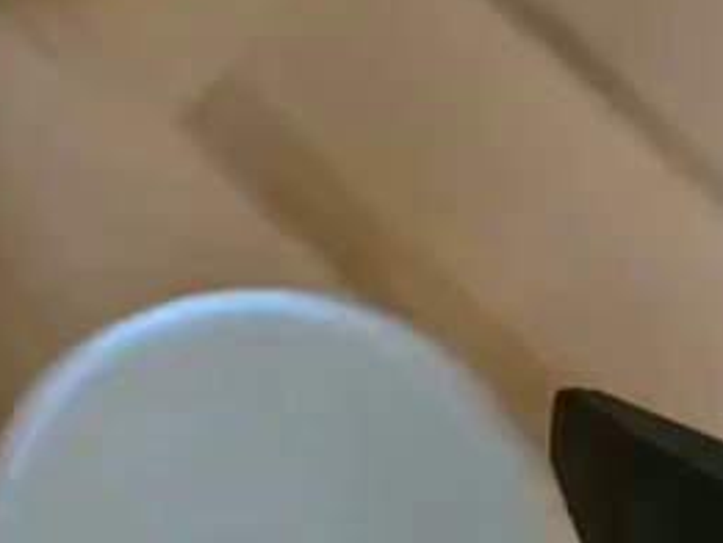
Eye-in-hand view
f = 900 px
Q: What's the range from the camera to the spot at (616, 95)?
A: Around 13.4 centimetres
Q: how about the spot at (181, 203), is it farther than 30 centimetres from the camera
Answer yes or no.
A: No
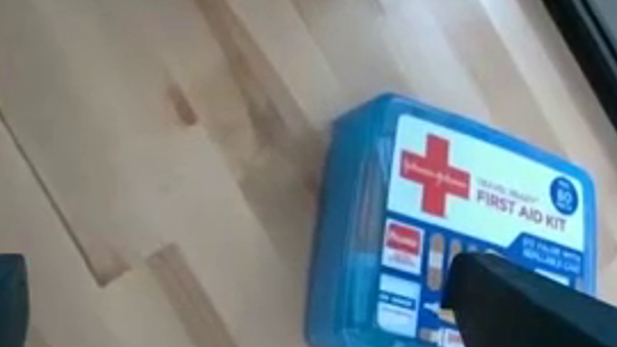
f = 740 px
Q: What's the range from the camera to the spot at (282, 268)?
A: Around 37.8 centimetres
Q: how about the spot at (385, 176), is it farther than 70 centimetres from the camera
Answer yes or no.
A: No
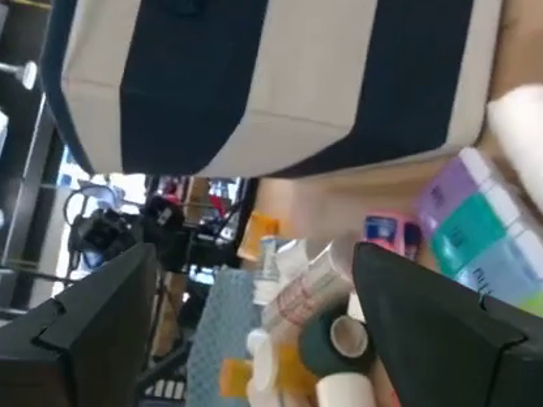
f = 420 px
Q: What's the range from the camera to the spot at (239, 95)?
A: Around 22.4 centimetres
Q: how about the spot at (132, 91), is it farther than 40 centimetres from the camera
Answer yes or no.
A: No
